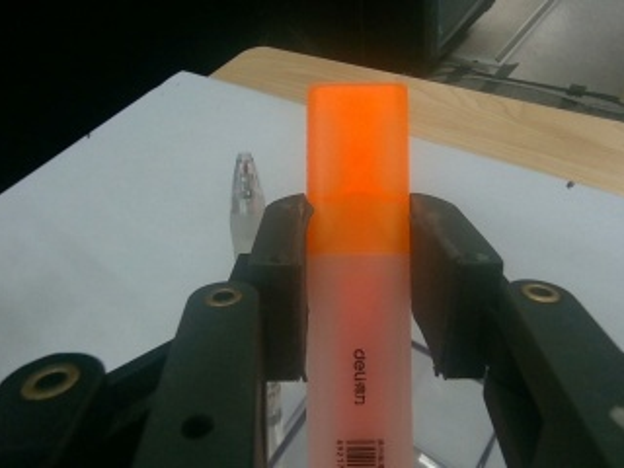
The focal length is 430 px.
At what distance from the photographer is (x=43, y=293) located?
11.59 inches

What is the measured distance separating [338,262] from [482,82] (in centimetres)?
168.4

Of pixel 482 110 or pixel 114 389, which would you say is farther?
pixel 482 110

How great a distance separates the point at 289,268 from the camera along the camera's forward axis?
0.075 meters

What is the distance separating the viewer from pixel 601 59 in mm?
1517

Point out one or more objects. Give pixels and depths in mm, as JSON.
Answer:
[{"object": "orange highlighter", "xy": [357, 254], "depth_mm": 99}]

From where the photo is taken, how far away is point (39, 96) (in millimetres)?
587

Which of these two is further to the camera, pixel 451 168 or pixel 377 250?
pixel 451 168

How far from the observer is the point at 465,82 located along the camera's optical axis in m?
1.572

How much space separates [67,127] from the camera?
631 mm

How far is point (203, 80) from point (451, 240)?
426 millimetres

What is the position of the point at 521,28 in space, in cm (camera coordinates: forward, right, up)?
(176.4, 89.5, 87.8)

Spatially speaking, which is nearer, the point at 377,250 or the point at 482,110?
the point at 377,250

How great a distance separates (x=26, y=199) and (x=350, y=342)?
0.382 metres

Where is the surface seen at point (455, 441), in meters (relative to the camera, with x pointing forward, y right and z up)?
(0.183, 0.063, -0.091)

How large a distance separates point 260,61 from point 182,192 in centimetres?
23.5

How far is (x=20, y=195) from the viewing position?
378mm

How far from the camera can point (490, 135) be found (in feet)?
1.102
